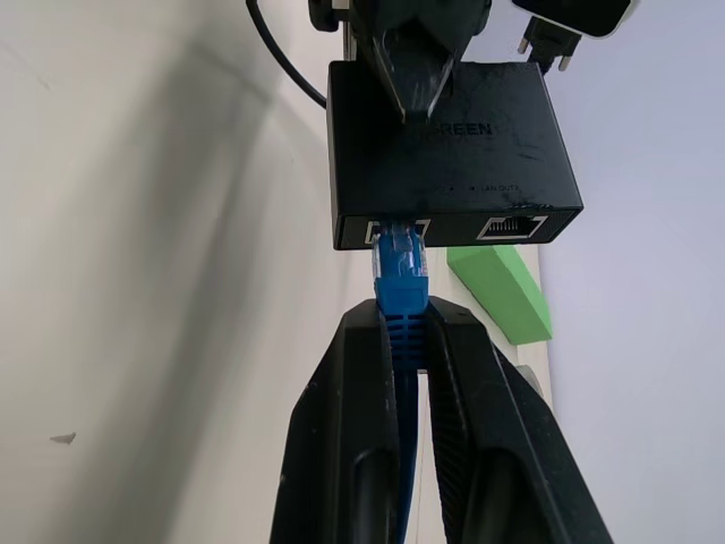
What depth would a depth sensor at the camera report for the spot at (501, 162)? 11.0 centimeters
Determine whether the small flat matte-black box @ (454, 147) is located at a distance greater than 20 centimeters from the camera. no
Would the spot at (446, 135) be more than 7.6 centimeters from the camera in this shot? yes
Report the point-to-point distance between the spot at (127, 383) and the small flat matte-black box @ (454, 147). 13.3 centimeters
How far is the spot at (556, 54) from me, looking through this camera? 15.9 centimeters
